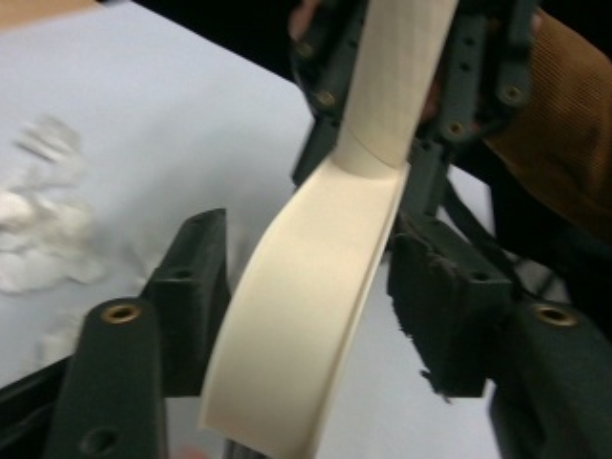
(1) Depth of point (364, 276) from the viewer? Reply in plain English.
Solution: Looks like 8.2 cm.
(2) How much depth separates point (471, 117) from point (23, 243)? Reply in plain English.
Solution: Around 5.8 cm, I think.
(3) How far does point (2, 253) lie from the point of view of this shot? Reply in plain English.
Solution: Its depth is about 20.0 cm.
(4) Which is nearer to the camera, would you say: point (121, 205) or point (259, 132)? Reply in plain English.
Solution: That would be point (121, 205).
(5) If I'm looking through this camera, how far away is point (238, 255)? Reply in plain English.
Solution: Its depth is about 27.4 cm.
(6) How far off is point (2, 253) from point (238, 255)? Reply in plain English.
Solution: Around 13.3 cm, point to point.
